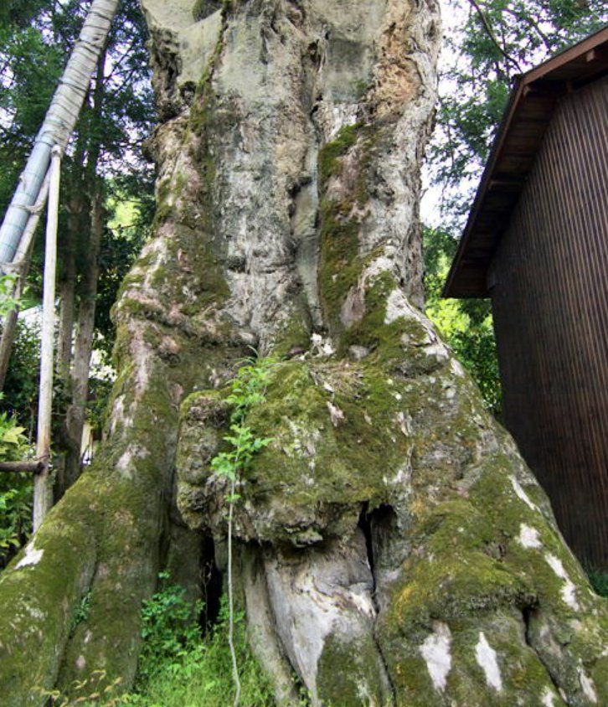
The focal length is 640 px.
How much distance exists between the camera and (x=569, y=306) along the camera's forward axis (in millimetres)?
9453

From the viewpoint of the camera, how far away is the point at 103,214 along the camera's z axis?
49.9 ft

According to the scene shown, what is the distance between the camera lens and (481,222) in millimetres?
11891

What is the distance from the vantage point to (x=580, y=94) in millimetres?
9086

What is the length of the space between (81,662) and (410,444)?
2620 mm

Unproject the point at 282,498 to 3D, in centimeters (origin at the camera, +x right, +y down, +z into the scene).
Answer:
(-13, 90, 399)

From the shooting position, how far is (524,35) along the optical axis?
15484 mm

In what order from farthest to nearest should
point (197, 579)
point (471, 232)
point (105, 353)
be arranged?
point (105, 353), point (471, 232), point (197, 579)

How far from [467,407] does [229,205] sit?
3494 millimetres

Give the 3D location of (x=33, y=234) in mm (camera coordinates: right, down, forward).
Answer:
(-2754, -1213, 6539)

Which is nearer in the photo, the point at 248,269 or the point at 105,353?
the point at 248,269

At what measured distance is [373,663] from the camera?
379cm

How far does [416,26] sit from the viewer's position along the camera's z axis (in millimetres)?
7617

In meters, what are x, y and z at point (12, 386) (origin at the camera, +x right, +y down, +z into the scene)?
(-4.43, 0.50, 9.78)

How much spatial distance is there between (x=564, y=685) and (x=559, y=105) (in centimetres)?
853

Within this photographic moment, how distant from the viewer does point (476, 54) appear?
16.3 meters

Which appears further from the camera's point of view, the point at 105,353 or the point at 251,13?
the point at 105,353

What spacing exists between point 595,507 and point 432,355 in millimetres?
5340

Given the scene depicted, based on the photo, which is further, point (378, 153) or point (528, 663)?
point (378, 153)

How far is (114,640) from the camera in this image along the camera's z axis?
14.3 feet

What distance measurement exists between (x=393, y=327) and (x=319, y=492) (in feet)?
5.67

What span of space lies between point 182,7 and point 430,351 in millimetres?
6960

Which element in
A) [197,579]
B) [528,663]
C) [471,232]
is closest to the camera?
[528,663]
